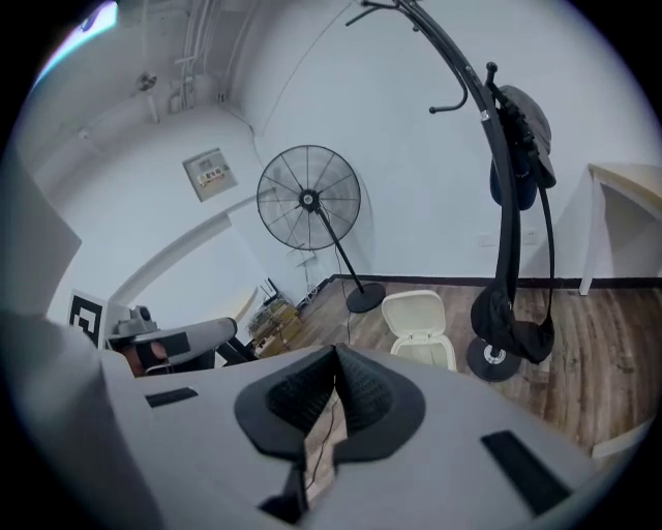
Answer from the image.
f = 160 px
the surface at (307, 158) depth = 109 centimeters.
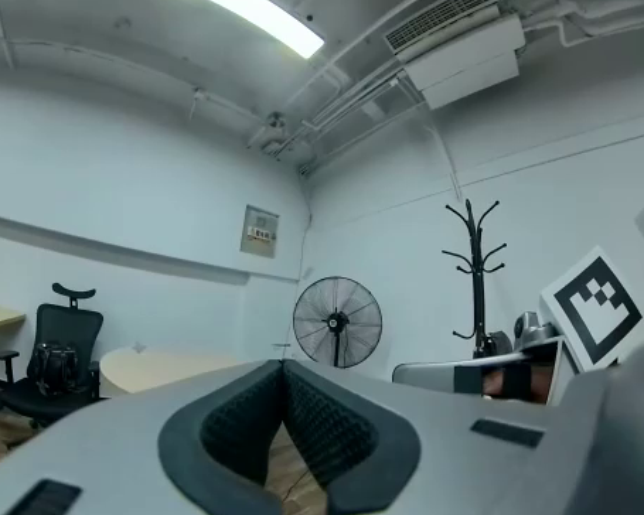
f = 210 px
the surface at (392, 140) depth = 243 centimeters.
